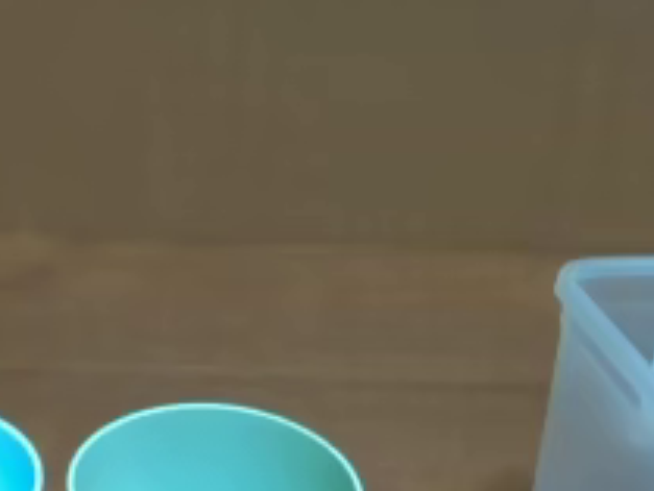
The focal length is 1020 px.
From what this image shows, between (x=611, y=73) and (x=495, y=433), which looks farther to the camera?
(x=611, y=73)

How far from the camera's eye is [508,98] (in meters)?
0.613

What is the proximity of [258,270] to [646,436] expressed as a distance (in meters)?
0.306

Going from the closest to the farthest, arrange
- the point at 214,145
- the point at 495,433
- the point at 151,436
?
the point at 151,436
the point at 495,433
the point at 214,145

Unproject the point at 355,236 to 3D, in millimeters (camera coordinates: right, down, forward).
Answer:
(15, -4, 633)

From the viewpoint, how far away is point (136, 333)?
504 millimetres

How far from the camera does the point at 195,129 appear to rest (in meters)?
0.589

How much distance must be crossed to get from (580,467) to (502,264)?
27.0 cm

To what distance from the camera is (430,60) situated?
596 millimetres

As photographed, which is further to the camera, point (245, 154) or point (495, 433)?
point (245, 154)

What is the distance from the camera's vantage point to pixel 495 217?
25.34 inches

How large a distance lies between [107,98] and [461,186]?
0.699ft

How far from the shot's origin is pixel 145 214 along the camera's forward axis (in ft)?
1.986

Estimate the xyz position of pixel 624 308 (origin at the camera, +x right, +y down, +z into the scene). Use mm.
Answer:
(102, 23, 384)

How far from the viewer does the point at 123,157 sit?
589 millimetres

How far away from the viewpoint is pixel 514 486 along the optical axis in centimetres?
42.4

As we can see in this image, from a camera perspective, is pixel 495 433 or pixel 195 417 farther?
pixel 495 433

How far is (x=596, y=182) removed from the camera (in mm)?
644

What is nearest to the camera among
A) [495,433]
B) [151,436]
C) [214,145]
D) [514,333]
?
[151,436]

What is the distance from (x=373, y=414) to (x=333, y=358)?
1.96 inches

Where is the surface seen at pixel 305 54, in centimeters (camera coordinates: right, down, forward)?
(-1.5, -10.3, 58.2)

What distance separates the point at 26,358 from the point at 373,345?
0.173m

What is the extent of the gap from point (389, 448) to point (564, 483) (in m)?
0.082
